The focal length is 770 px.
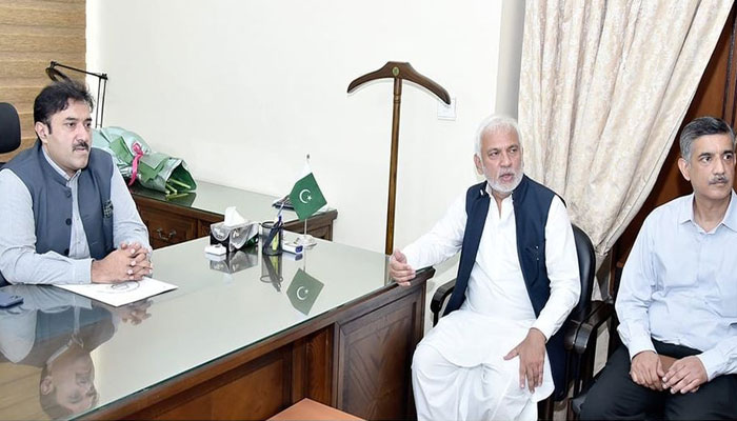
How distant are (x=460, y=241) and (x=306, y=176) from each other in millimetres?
638

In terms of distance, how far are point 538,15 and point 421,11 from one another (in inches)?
20.5

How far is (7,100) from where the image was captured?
4.34 m

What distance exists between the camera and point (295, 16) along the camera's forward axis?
3.76 m

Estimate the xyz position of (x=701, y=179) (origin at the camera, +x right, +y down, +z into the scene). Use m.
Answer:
(1.05, -0.10, 2.41)

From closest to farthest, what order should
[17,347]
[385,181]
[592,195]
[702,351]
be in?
1. [17,347]
2. [702,351]
3. [592,195]
4. [385,181]

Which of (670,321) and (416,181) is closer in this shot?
(670,321)

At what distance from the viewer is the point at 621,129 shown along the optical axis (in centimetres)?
290

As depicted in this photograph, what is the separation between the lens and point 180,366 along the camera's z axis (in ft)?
6.12

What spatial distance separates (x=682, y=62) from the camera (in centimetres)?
278

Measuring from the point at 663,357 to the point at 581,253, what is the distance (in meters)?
0.45

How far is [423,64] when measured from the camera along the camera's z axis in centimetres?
333

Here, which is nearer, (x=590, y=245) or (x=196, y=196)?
(x=590, y=245)

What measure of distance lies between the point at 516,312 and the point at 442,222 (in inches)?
17.3

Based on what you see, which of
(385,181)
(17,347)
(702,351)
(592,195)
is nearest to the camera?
(17,347)

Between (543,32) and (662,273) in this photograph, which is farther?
(543,32)

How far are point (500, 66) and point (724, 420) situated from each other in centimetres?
158

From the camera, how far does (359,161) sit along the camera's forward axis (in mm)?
3629

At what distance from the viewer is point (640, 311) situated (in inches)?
100

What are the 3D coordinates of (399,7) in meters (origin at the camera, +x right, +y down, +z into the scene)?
(0.14, -0.89, 3.37)

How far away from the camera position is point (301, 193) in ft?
9.61

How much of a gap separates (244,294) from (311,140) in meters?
1.54

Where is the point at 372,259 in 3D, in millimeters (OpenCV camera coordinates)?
(14, 187, 2920)
